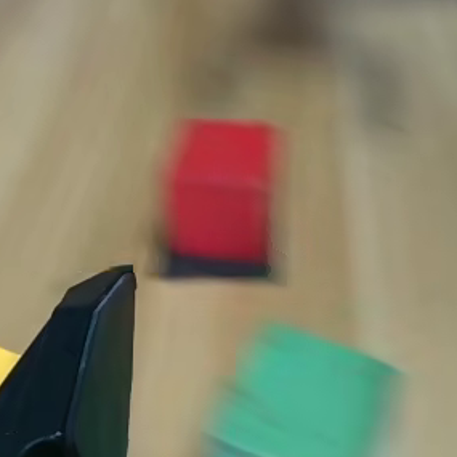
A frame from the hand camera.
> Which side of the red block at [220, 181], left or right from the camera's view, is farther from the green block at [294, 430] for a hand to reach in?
left
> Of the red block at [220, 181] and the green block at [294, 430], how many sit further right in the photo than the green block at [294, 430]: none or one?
none
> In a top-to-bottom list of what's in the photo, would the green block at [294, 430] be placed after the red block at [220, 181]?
yes
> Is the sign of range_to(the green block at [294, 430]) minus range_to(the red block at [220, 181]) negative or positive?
negative
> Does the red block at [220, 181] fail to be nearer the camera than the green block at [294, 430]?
yes
